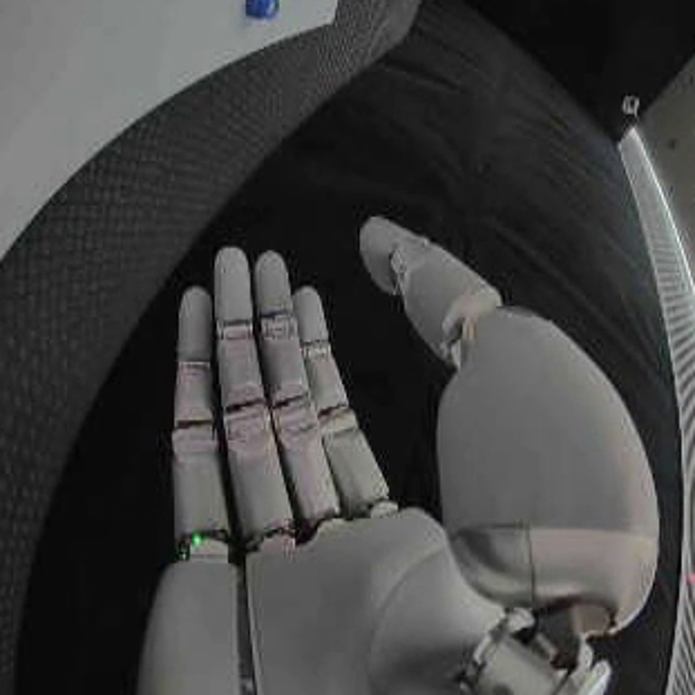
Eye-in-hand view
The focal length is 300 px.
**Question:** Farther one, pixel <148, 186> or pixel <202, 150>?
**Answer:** pixel <202, 150>

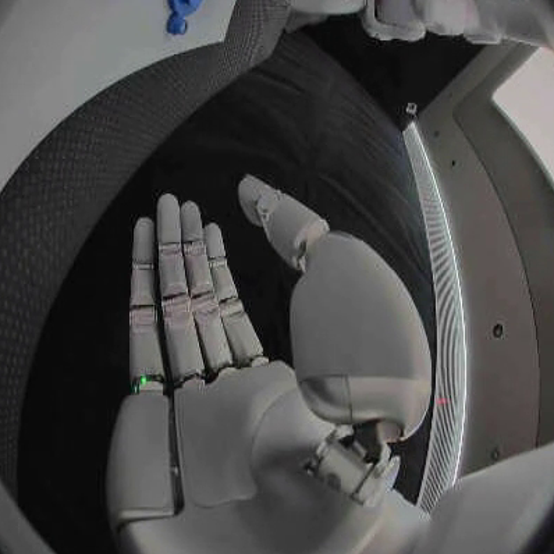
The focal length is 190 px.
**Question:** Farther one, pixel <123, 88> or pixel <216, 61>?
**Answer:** pixel <216, 61>

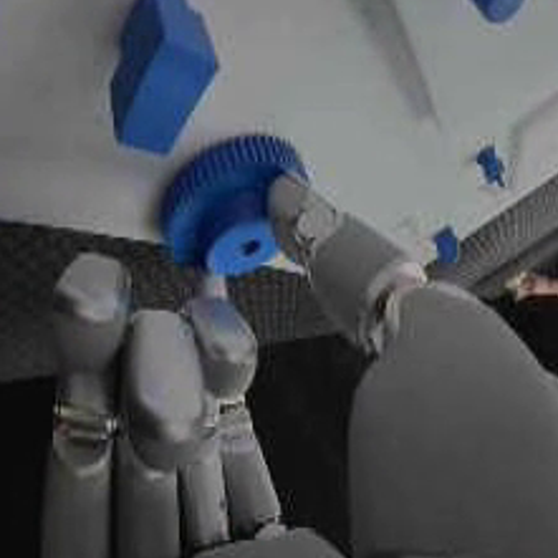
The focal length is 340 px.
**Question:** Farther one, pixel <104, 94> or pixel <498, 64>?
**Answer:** pixel <498, 64>

